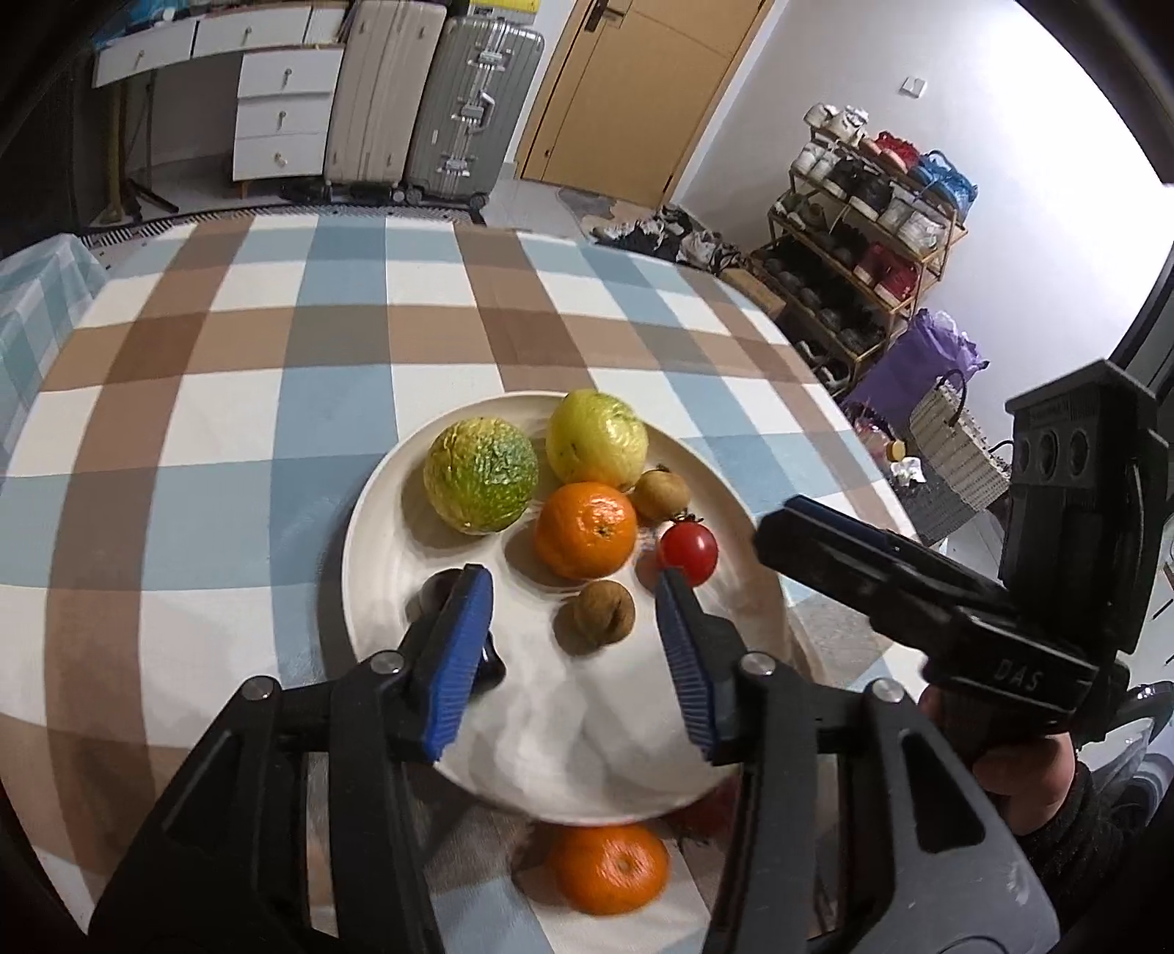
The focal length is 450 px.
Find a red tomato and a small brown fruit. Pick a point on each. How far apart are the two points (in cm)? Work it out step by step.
Red tomato: at (687, 548), depth: about 21.2 cm
Small brown fruit: at (605, 610), depth: about 18.4 cm
Difference across the image: about 4.6 cm
Depth difference = 21.2 - 18.4 = 2.8 cm
Straight-line distance = sqrt(difference across the image^2 + depth difference^2) = sqrt(4.6^2 + 2.8^2) = 5.4 cm
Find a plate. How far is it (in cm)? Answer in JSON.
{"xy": [580, 740], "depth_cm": 16.3}
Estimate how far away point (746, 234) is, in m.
2.02
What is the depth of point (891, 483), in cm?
82.1
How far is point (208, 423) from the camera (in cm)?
18.7
